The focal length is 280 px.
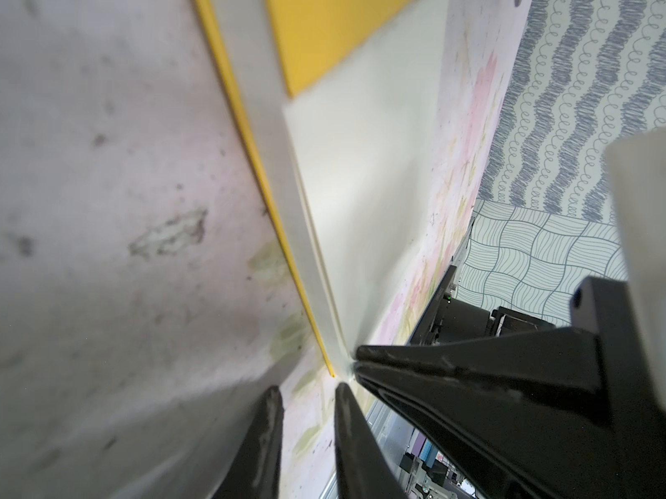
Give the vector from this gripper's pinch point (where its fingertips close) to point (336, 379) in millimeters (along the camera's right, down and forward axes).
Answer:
(10, 16, 54)

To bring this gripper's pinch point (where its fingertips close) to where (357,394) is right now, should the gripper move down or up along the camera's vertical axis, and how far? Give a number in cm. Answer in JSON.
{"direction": "down", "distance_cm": 4.5}

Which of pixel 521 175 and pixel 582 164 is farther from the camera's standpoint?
pixel 521 175

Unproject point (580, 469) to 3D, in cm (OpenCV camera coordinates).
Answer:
(6.2, 5.2, 7.8)

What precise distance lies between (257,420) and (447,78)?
0.181 meters

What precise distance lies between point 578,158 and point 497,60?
34.7cm

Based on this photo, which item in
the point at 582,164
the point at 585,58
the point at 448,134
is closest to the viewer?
the point at 448,134

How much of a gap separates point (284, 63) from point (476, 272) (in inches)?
29.09

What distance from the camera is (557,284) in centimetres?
62.0

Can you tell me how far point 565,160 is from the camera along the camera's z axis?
54.3cm

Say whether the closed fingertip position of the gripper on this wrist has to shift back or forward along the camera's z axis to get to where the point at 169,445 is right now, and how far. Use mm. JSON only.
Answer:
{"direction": "back", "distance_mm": 35}

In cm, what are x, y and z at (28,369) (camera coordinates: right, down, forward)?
(-4.2, 1.6, 3.5)

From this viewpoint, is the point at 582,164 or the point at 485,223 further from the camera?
the point at 485,223

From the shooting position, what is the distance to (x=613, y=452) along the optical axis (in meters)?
0.078

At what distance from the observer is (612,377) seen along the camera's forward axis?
0.088 metres

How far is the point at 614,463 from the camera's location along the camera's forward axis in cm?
7.7

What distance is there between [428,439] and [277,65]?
0.459 feet

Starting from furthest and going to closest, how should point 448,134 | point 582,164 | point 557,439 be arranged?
point 582,164, point 448,134, point 557,439

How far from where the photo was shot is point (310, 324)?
0.105 m

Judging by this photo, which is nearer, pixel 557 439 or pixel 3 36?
pixel 3 36

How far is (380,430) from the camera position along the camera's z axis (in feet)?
1.043

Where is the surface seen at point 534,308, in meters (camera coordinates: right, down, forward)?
(0.437, 0.121, 0.661)

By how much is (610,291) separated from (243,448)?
124 millimetres

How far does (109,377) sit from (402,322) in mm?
251

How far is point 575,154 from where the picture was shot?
533mm

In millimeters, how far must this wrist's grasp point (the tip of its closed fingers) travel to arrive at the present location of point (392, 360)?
41

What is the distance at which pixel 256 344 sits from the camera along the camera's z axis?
7.9 centimetres
